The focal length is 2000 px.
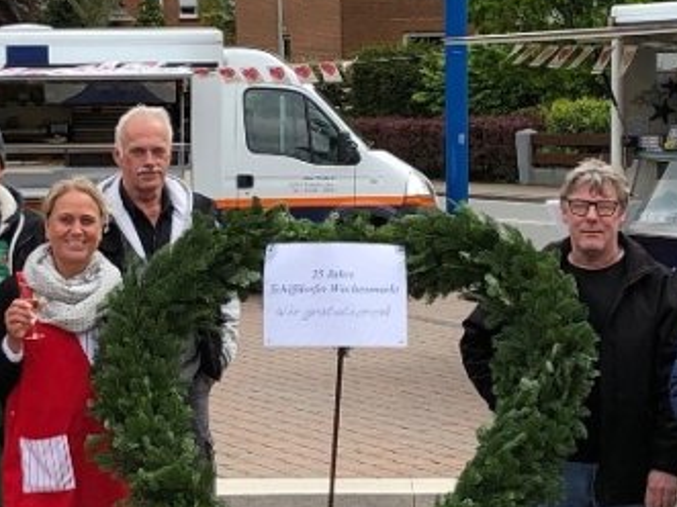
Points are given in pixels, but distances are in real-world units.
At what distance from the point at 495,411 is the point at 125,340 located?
1.04 meters

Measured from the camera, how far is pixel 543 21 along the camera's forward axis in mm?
38875

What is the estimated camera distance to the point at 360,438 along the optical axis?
10833 mm

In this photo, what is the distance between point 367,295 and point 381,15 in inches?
1743

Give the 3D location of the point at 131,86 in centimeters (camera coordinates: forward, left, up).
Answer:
(1948, 202, 163)

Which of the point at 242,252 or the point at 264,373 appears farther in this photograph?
the point at 264,373

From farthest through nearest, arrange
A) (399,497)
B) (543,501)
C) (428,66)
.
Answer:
(428,66) → (399,497) → (543,501)

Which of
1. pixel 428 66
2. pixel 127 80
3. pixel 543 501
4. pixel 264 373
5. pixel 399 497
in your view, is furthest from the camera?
pixel 428 66

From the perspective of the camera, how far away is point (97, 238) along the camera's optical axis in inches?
225

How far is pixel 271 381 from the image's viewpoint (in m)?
13.4

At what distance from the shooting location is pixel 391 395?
12.7 meters

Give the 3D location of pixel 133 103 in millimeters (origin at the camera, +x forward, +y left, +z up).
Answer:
(19291, 1978, 1453)

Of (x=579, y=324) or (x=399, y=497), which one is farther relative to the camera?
(x=399, y=497)

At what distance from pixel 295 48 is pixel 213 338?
144 feet

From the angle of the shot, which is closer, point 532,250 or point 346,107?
point 532,250

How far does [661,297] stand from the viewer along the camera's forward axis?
5.67 m

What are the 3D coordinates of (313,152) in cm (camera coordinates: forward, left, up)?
(1991, 25, 101)

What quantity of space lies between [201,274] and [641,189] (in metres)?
9.99

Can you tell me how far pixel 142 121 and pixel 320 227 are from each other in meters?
1.00

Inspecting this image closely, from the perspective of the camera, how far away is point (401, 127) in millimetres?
40921

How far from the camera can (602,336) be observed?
18.5ft

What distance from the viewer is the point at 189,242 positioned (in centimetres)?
554

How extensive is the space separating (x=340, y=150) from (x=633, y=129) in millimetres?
5194
